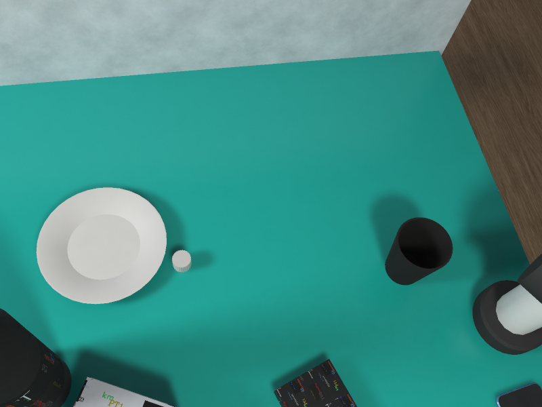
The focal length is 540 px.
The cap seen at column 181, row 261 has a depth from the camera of 82.3 centimeters.
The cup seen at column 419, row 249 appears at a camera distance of 86.6 centimeters.
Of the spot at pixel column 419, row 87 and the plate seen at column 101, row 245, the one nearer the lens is the plate seen at column 101, row 245.
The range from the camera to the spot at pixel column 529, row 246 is 181.0 centimeters.
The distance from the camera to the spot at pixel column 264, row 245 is 87.2 centimeters.
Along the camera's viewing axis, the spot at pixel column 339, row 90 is 103.3 centimeters out.
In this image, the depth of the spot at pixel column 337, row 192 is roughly 93.0 centimeters.
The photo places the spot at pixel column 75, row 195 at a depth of 85.9 centimeters.
